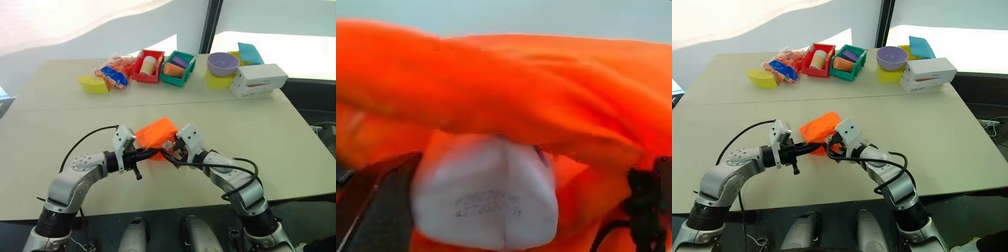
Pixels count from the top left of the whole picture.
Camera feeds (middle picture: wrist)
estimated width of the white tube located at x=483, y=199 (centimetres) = 3.9
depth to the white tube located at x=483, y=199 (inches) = 3.6
